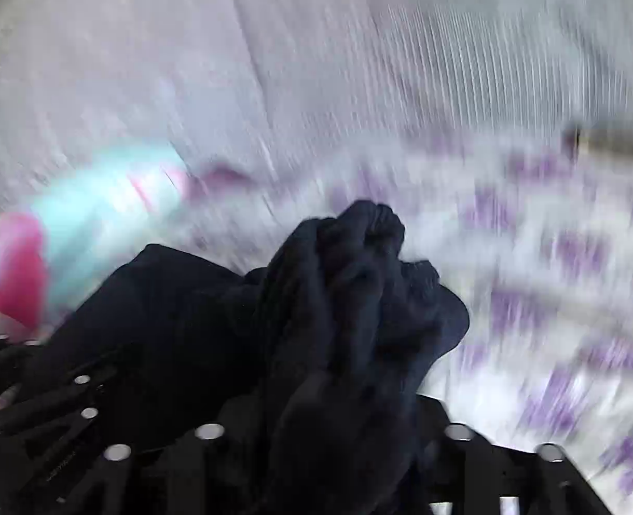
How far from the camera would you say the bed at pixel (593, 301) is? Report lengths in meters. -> about 0.137 meters
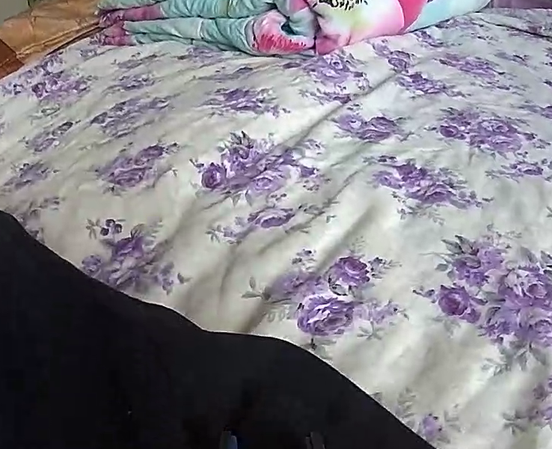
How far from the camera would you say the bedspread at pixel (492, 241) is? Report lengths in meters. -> about 0.201 meters
